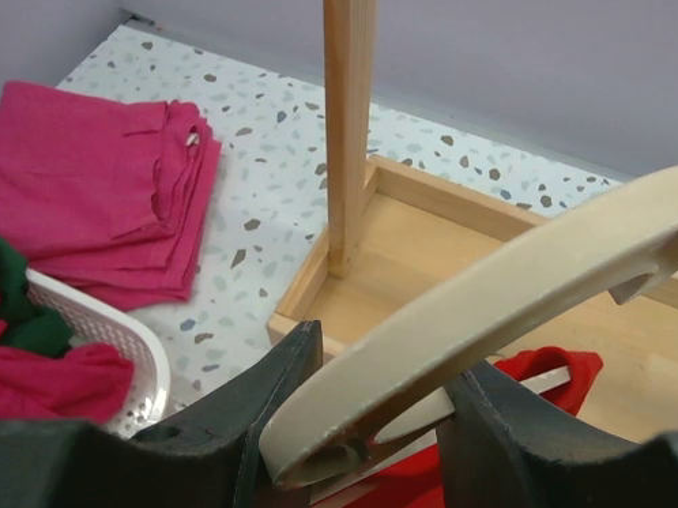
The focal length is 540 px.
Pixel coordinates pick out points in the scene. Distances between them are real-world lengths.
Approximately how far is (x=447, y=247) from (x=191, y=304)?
0.282 meters

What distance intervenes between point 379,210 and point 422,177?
65mm

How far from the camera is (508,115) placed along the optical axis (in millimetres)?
690

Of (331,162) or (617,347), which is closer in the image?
(331,162)

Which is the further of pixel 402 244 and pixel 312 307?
pixel 402 244

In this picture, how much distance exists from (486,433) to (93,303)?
1.512ft

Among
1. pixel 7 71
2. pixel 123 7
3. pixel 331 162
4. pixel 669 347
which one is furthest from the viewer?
pixel 123 7

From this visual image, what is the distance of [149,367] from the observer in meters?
0.492

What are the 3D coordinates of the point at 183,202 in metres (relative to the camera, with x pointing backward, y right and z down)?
(-0.603, -0.170, -0.056)

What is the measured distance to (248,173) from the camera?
65.8cm

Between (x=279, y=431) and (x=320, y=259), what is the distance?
1.510 ft

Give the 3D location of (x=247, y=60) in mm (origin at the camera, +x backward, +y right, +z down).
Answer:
(-770, -128, -272)

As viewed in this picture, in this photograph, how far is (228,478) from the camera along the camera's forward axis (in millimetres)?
59

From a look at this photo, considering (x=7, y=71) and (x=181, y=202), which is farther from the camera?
(x=7, y=71)

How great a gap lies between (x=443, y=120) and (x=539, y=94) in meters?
0.126

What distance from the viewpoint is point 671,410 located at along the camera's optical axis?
0.492m

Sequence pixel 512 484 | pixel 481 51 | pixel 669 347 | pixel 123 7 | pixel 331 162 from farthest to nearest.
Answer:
pixel 123 7 → pixel 481 51 → pixel 669 347 → pixel 331 162 → pixel 512 484

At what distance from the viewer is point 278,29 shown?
0.739 metres

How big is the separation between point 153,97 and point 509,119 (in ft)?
1.545

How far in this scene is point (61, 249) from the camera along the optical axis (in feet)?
1.854

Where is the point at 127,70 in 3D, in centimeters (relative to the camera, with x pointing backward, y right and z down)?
(-75.7, -28.8, -25.1)

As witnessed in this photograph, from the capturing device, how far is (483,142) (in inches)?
26.99

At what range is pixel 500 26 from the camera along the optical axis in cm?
60.3
